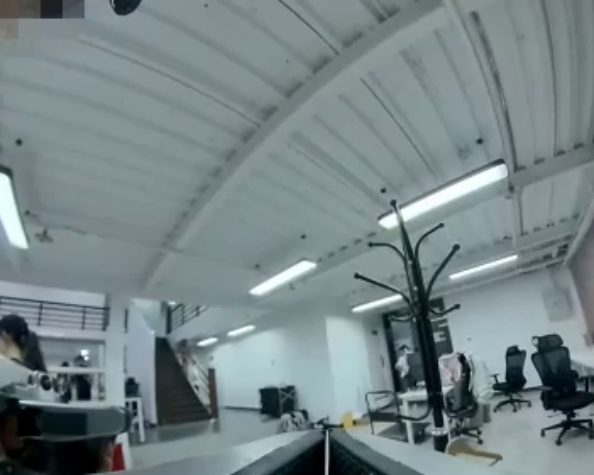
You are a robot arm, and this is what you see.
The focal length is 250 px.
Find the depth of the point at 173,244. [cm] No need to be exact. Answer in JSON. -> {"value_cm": 288}
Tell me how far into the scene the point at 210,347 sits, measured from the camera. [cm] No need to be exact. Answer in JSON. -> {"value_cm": 627}
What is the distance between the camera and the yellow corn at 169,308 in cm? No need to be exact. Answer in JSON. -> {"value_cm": null}
